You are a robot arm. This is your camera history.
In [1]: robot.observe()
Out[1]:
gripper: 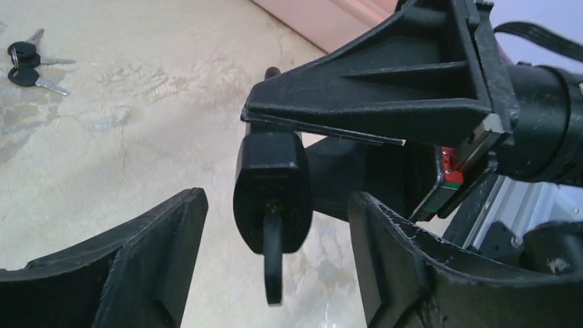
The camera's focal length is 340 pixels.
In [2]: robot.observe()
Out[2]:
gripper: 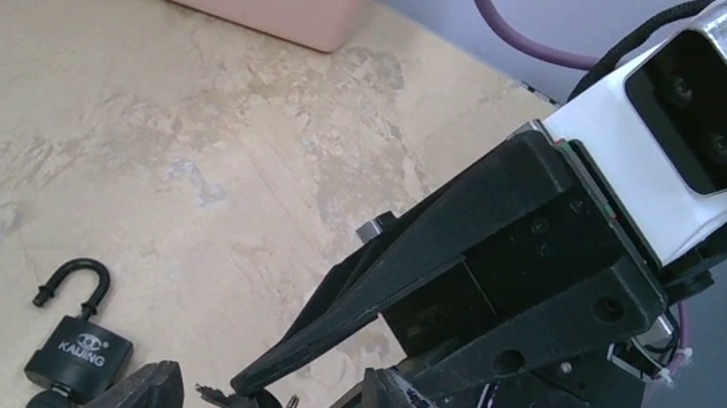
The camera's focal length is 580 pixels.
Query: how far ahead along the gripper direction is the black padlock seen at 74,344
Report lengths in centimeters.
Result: 14.5cm
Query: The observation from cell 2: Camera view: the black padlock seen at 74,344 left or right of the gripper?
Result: left
